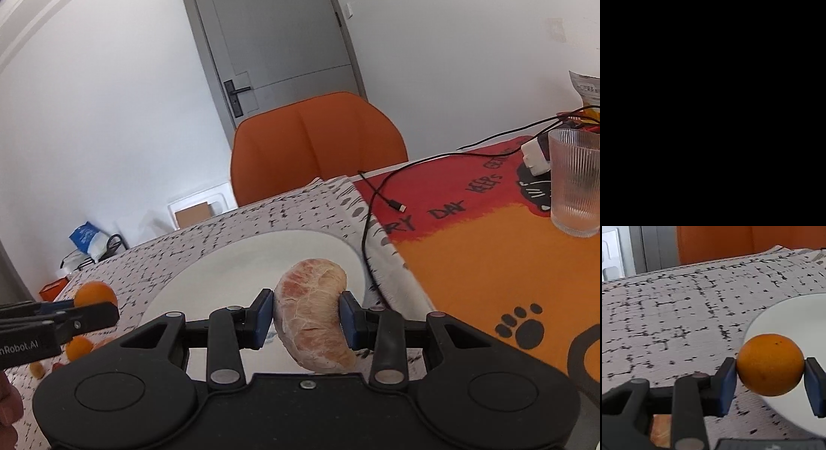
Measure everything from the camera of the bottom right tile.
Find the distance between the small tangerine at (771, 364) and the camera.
The small tangerine at (771, 364) has a depth from the camera of 13.6 centimeters.
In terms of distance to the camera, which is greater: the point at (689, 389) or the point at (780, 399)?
In terms of distance to the camera, between the point at (689, 389) and the point at (780, 399) the larger belongs to the point at (780, 399).
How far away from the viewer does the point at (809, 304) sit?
The distance between the camera and the point at (809, 304) comes out to 29.9 centimeters.
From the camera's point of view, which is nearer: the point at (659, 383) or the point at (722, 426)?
From the camera's viewpoint, the closer of the point at (659, 383) and the point at (722, 426) is the point at (722, 426).
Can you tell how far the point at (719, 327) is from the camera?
The range from the camera to the point at (719, 327) is 32.9 centimeters.
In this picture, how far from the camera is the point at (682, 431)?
The camera is separated from the point at (682, 431) by 7.3 centimeters.
